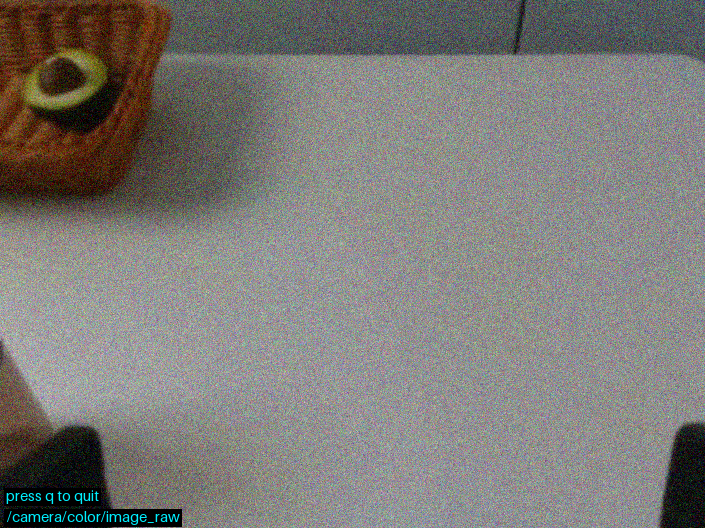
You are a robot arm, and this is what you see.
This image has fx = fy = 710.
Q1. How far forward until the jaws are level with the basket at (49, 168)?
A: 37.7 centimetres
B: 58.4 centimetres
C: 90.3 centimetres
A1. A

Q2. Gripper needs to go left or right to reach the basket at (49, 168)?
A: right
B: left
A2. B

